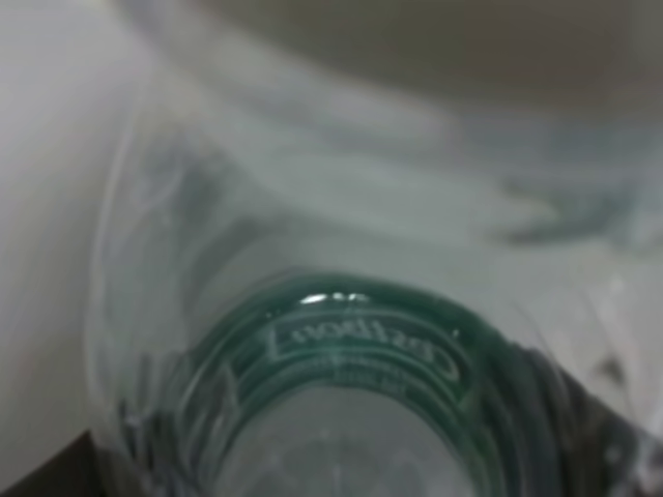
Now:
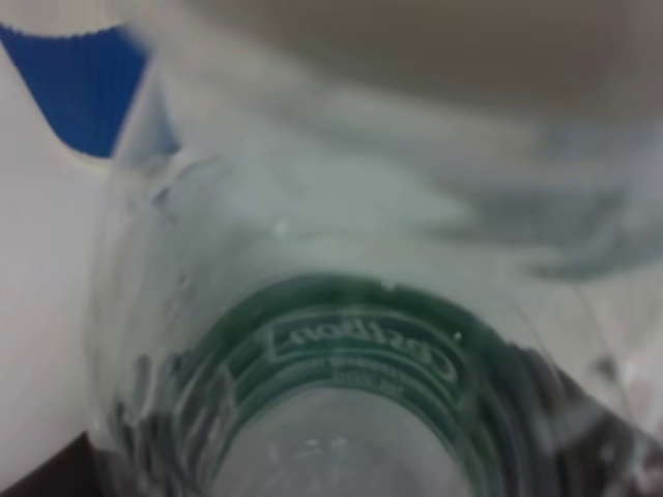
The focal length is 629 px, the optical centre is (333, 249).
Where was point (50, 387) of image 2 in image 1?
[4, 218]
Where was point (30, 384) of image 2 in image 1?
out of view
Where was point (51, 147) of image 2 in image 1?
out of view
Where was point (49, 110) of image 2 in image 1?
out of view
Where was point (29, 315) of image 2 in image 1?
out of view
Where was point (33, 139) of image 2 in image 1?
out of view
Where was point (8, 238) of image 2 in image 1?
out of view
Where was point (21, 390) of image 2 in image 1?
out of view
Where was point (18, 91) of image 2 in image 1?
out of view
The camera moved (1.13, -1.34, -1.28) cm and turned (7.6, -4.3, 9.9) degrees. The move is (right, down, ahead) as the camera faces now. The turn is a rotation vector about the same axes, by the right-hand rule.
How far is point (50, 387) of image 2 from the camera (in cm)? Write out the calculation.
Same point in image 1: (4, 218)
Lens distortion: small
With the camera's turn undone = (4, 218) rotated by (-7.6, 4.3, -9.9) degrees = (66, 352)
Disparity in y = 352 - 387 = -35 px
Pixels from centre = 352 - 249 = 103 px
Depth = (focal length * move down - pixels from centre * move ahead) / disparity = (629 * (-1.34) - 103 * (-1.28)) / (-35) = (-842.86 - (-131.84)) / (-35) = -711.02 / (-35) = 20.3 cm
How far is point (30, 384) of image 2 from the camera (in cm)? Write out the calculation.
Same point in image 1: out of view, so can't triangulate
Estimated depth ~ 21.3 cm
